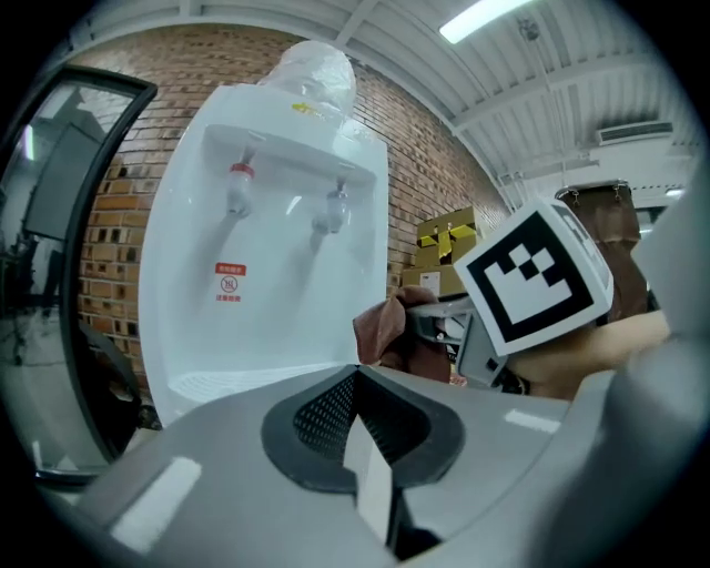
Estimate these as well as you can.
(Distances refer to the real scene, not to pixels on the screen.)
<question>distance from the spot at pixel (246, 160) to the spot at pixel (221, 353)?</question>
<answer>~20.6cm</answer>
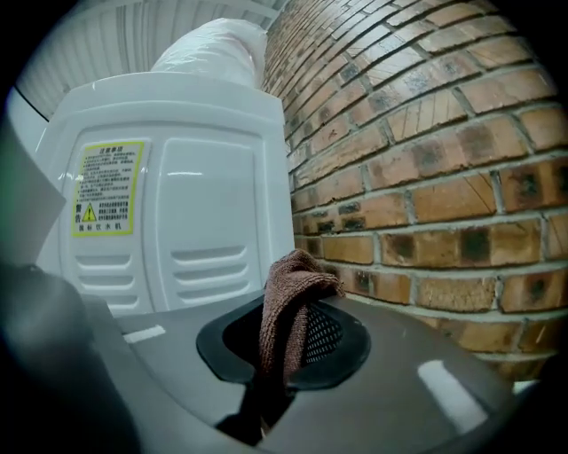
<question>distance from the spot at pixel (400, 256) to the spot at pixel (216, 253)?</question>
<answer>~22.4cm</answer>
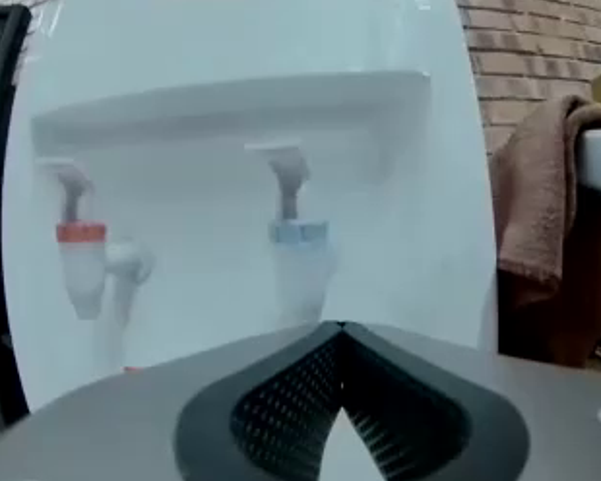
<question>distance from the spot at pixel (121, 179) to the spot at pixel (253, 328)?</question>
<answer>~12.3cm</answer>
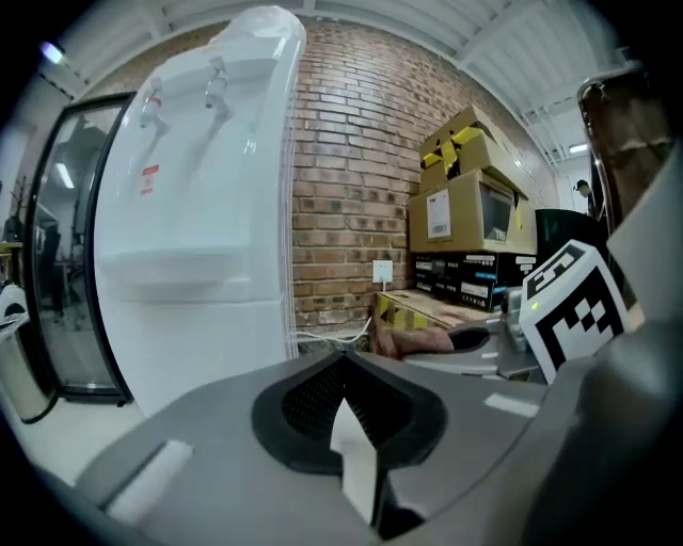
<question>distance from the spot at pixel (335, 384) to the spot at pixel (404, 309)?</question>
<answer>~37.2cm</answer>
